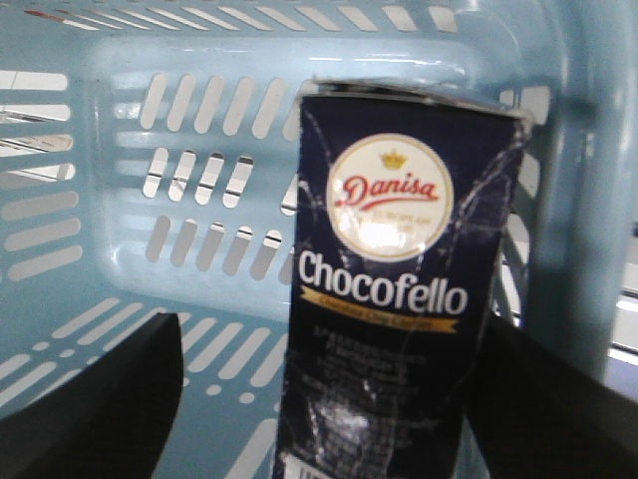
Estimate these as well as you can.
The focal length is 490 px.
How far from the camera would you say point <406, 71> is, in centimetres? Return JSON.
Answer: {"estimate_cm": 22.8}
how far away is point <298, 260> from the camera in this shot
Measure in centimetres. Return JSON.
Answer: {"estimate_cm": 9.1}
Depth-wise, which is further back, point <130, 405> or point <98, 191>? Return JSON.
Answer: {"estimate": "point <98, 191>"}
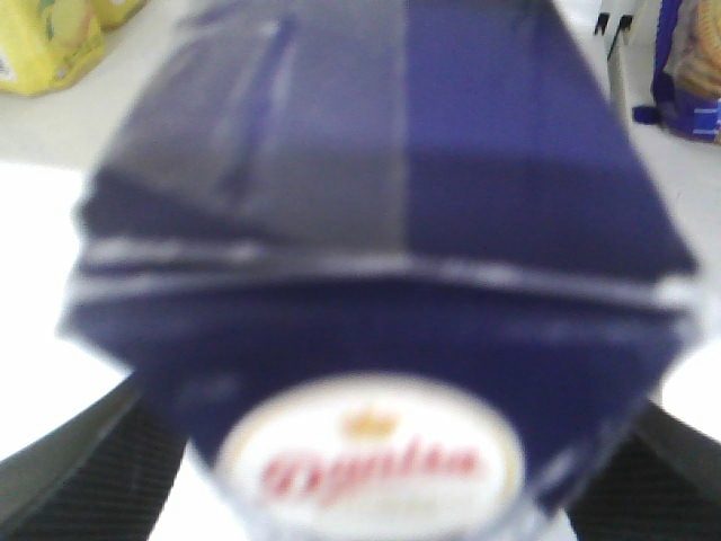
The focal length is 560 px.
How far from the camera would you say point <172, 392> is, in centimetres? Return JSON.
Answer: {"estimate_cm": 10.9}
how far away is point <236, 262> from the camera in this shot
Measure in centimetres. Return JSON.
Answer: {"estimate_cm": 10.6}
Depth-wise, which is further back, point <656, 163> or point <610, 330>? Return JSON.
Answer: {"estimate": "point <656, 163>"}
